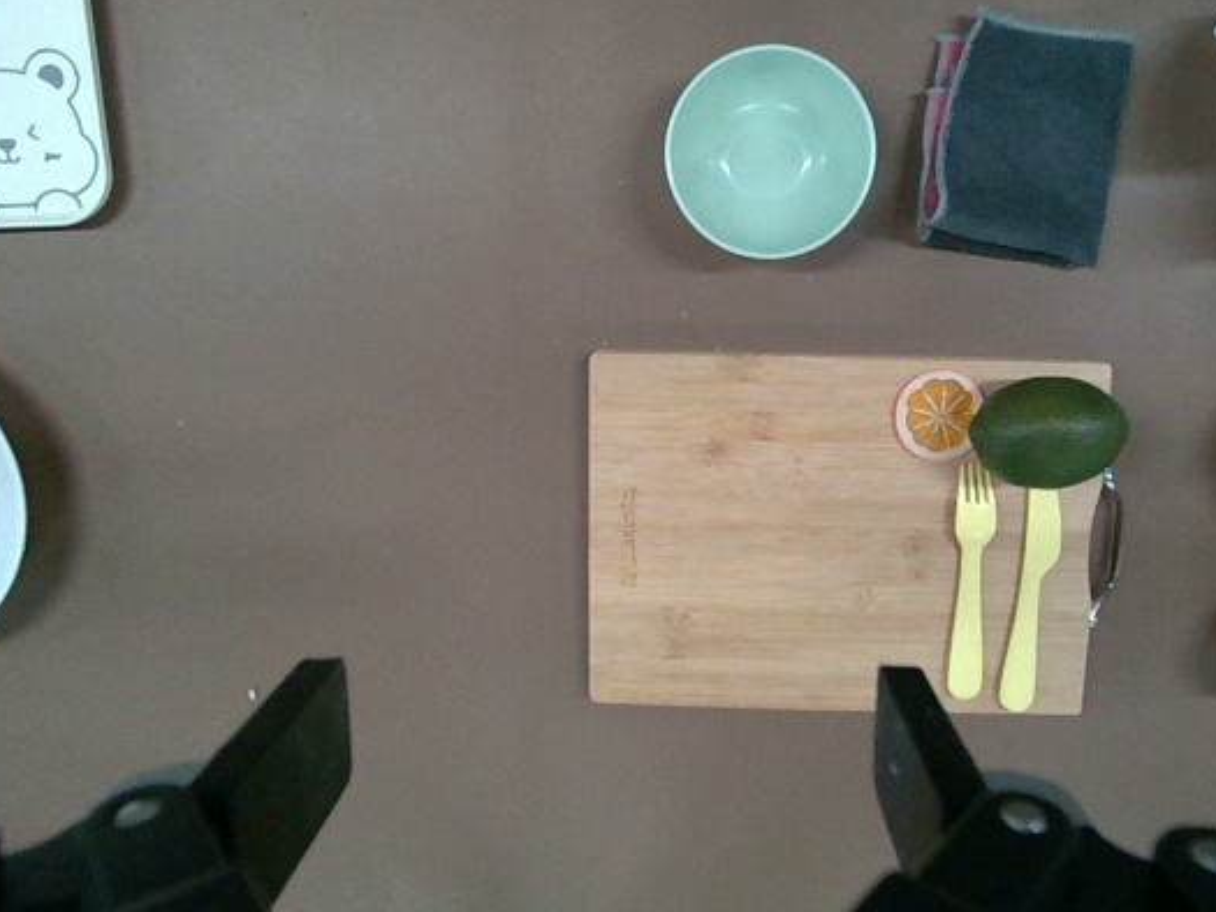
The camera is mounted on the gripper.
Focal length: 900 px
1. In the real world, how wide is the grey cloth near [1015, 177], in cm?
10.9 cm.
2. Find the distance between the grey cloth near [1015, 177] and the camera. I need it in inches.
21.3 in.
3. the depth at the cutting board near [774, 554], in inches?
23.0 in.
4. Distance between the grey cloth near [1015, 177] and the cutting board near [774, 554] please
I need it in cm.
28.0 cm.
